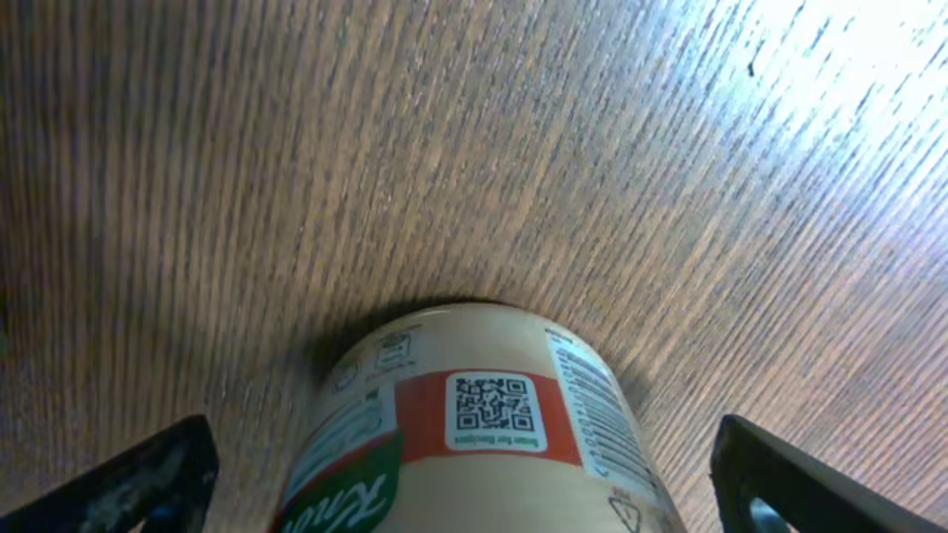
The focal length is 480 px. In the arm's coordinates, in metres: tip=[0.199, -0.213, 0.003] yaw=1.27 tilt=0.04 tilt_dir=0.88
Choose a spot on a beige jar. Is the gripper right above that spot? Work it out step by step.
Beige jar: pixel (476, 437)
Spot straight below the gripper: (467, 392)
Error right in the image ≈ 0.000 m
Error up in the image ≈ 0.026 m (measured in the arm's xy plane; from this camera angle, the point appears below the landing spot)
Image right, in the arm's axes = (cos(yaw), sin(yaw)) = (cos(1.27), sin(1.27)) = (0.296, 0.955)
Image up, in the arm's axes = (-sin(yaw), cos(yaw)) = (-0.955, 0.296)
Move = error right * image right + error up * image up = 0.000 * (0.296, 0.955) + 0.026 * (-0.955, 0.296) = (-0.025, 0.008) m
New position = tip + move = (0.199, -0.213) + (-0.025, 0.008) = (0.174, -0.205) m
Length of the move = sqrt((-0.025)^2 + 0.008^2) = 0.026 m
Lined up (within 0.02 m)? 0.026 >= 0.02, so no
